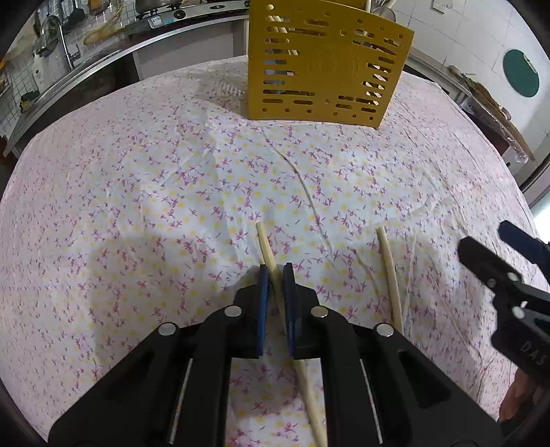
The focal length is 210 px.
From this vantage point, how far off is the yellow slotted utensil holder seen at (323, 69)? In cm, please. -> 15.2
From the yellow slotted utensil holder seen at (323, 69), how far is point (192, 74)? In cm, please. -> 20.9
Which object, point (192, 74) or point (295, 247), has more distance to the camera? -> point (192, 74)
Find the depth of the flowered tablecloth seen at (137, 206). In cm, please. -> 13.9
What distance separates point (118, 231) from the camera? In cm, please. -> 12.8
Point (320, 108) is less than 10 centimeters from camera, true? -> nope
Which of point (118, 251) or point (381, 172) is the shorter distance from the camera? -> point (118, 251)
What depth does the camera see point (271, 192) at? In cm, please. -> 15.4
